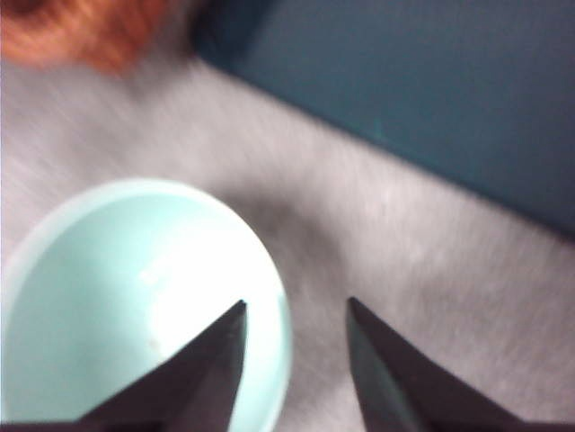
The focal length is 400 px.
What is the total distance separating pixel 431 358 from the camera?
179mm

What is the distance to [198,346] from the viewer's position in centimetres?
9.2

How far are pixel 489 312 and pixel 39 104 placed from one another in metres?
0.279

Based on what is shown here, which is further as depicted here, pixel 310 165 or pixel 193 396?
pixel 310 165

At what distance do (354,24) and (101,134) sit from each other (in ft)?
0.519

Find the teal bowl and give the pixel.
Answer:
(117, 305)

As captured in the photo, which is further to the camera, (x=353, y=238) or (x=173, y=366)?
(x=353, y=238)

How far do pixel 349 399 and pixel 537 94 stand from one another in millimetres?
166

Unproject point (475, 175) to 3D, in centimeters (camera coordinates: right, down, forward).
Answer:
(8.4, -1.8, 18.9)

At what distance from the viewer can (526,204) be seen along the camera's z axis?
0.596 feet

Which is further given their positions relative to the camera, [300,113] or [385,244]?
[300,113]

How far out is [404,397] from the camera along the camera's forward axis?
0.074 metres

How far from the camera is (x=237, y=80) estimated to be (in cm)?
22.9

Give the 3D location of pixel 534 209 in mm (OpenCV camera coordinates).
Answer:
(106, -2, 181)

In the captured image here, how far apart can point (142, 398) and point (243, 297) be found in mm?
128

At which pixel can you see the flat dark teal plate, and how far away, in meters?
(432,98), 0.203 meters

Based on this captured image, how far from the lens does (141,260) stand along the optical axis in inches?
7.94

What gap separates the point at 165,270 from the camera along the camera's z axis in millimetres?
212

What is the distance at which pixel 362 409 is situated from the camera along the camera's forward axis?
0.105 metres
